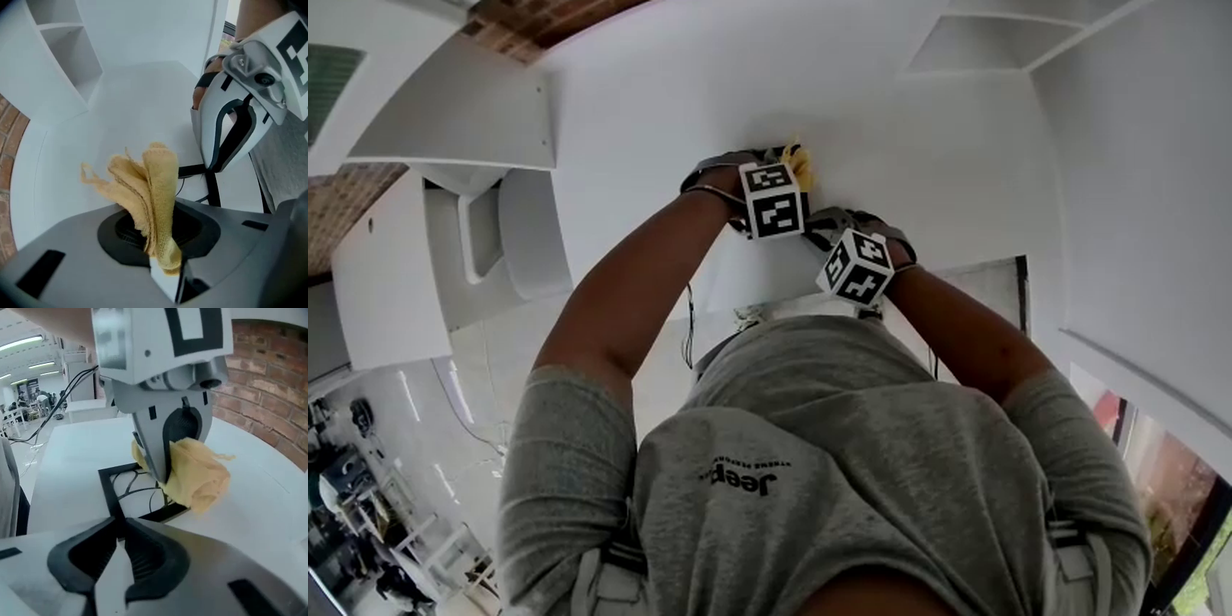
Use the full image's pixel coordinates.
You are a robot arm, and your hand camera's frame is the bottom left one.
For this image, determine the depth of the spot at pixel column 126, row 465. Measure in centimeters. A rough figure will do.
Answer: around 19 cm
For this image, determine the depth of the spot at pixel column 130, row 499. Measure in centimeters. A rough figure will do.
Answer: around 14 cm
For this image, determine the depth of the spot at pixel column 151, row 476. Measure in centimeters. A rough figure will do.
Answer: around 19 cm
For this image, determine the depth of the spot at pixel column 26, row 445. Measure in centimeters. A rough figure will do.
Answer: around 136 cm
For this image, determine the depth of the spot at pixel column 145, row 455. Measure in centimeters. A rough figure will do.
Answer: around 13 cm
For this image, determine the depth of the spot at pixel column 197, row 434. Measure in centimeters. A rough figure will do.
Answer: around 14 cm
